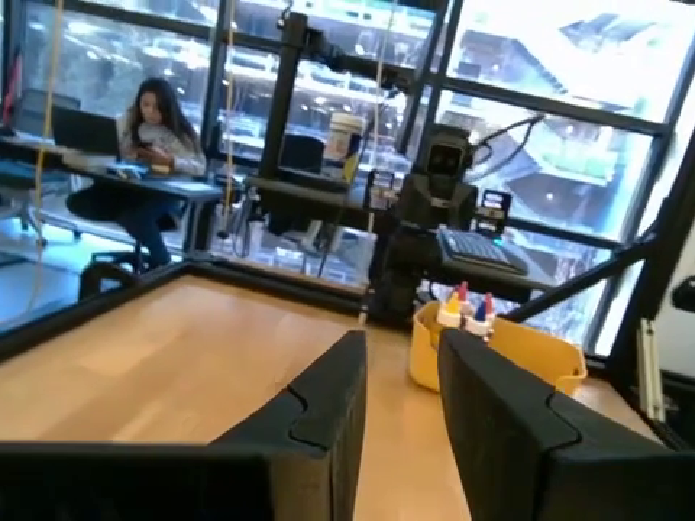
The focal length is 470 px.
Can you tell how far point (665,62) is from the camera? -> 278 centimetres
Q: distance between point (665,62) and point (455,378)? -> 349 centimetres
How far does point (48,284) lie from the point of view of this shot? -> 268 centimetres
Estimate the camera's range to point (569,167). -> 309 centimetres
